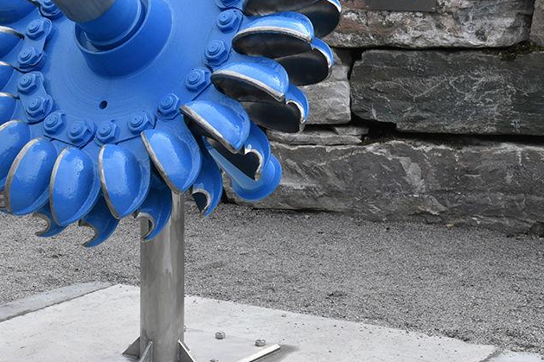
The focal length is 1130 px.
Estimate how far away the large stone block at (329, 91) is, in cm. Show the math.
Edges: (335, 51), (337, 125)
Physical span ≈ 40.8 cm
Span in the image = √((337 - 335)² + (125 - 51)²) = 74 px
Distance from the camera = focal length · physical span / span in the image = 1130 · 40.8 / 74 = 623.0 cm
